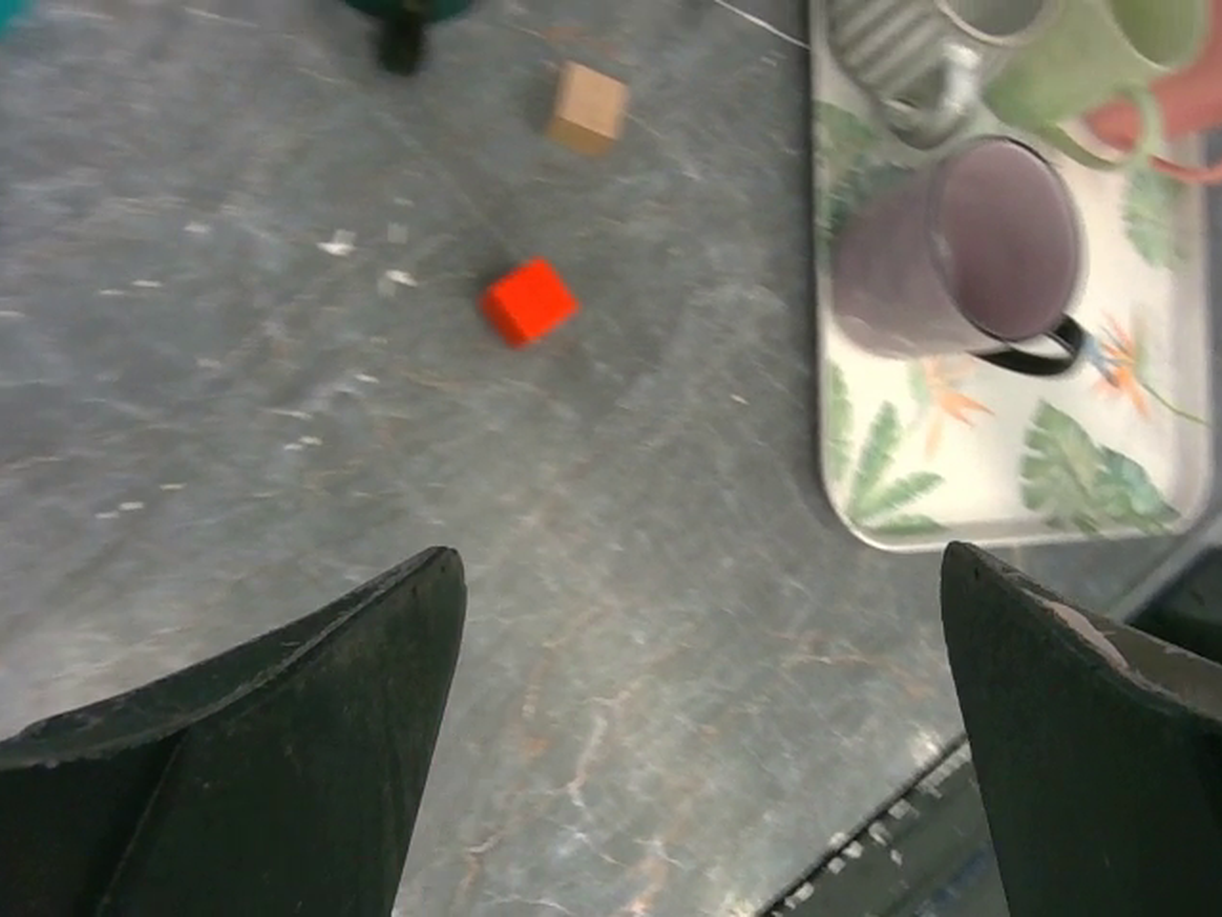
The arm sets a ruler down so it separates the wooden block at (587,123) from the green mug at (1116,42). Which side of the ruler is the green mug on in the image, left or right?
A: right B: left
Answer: A
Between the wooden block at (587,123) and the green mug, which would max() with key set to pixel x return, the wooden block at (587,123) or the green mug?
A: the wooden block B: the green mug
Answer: B
